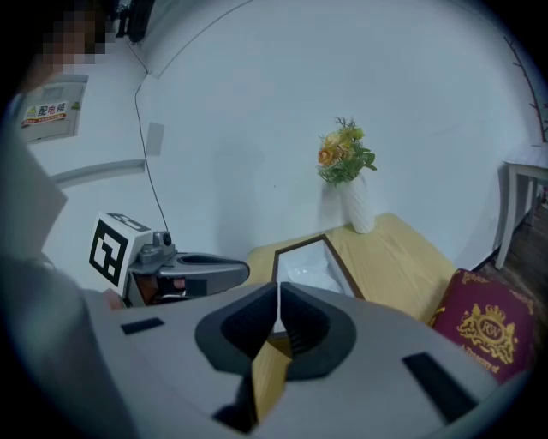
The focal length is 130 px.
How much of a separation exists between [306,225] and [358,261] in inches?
9.62

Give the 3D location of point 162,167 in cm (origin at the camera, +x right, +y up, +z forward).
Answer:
(-70.2, 31.2, 60.8)

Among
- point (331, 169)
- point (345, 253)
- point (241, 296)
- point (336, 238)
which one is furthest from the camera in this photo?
point (336, 238)

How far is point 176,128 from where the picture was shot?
1.656 ft

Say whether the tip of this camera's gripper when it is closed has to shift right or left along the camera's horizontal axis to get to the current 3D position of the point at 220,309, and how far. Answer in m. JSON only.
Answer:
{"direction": "left", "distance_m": 0.021}

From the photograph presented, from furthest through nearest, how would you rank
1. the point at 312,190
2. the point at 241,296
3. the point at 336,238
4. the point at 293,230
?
the point at 293,230 > the point at 312,190 > the point at 336,238 > the point at 241,296

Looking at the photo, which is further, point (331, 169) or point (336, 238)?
point (336, 238)

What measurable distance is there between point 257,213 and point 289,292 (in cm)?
46.0

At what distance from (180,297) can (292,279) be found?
0.772 ft

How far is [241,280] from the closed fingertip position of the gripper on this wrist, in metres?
0.053

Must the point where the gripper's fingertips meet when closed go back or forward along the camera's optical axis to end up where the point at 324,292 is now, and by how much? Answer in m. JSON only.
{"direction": "back", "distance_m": 0.029}

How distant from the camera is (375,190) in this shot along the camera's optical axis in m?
0.382

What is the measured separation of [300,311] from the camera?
75mm

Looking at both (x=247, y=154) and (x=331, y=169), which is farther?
(x=247, y=154)

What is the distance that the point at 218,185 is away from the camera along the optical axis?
21.26 inches

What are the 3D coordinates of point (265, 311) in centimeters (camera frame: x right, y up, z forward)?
(-0.8, -6.6, 8.0)

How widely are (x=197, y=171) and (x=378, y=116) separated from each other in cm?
77.3

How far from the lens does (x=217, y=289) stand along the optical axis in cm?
12.2

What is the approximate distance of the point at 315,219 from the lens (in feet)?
1.564

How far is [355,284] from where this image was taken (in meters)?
0.140

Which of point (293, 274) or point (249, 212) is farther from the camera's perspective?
point (249, 212)

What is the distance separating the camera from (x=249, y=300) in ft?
0.223

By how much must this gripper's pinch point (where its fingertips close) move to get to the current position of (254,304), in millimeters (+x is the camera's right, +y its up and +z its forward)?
(-6, 1, -38)

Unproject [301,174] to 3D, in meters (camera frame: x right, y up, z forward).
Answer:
(0.088, 0.155, 0.437)

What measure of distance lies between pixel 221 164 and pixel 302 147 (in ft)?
1.118

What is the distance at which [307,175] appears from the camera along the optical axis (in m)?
0.432

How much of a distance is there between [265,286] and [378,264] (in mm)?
281
